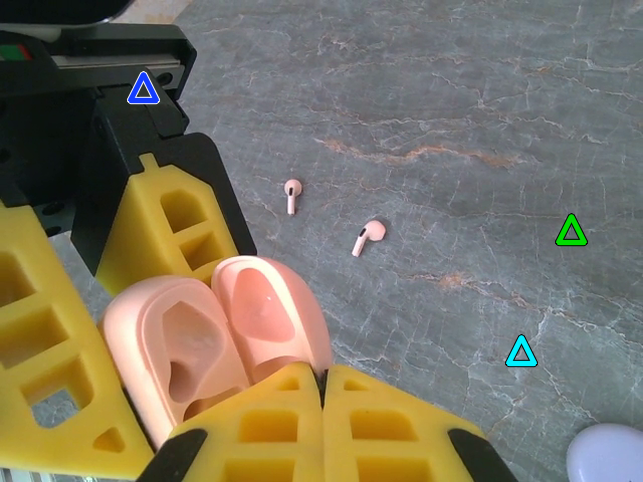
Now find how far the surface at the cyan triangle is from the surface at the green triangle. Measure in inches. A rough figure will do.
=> 3
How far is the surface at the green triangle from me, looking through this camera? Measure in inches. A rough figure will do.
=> 10
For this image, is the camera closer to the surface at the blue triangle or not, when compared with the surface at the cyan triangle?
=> Yes
